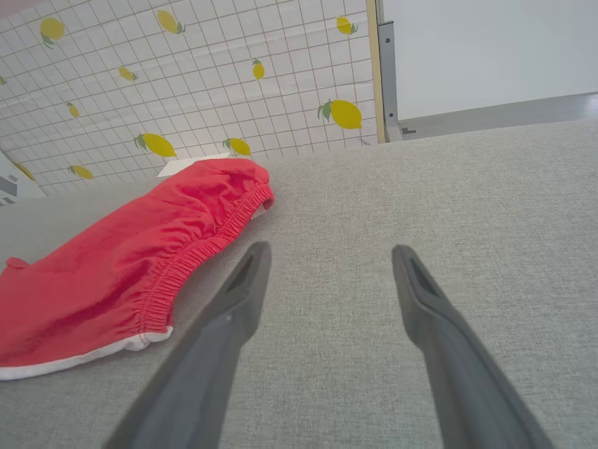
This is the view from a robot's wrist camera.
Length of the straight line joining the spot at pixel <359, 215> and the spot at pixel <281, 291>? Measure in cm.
10.0
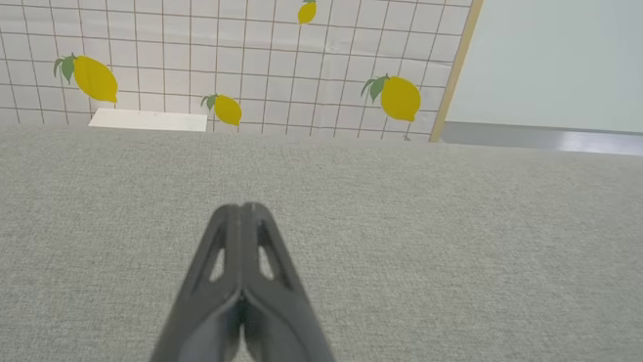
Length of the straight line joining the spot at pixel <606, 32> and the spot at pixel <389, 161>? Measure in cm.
98.5
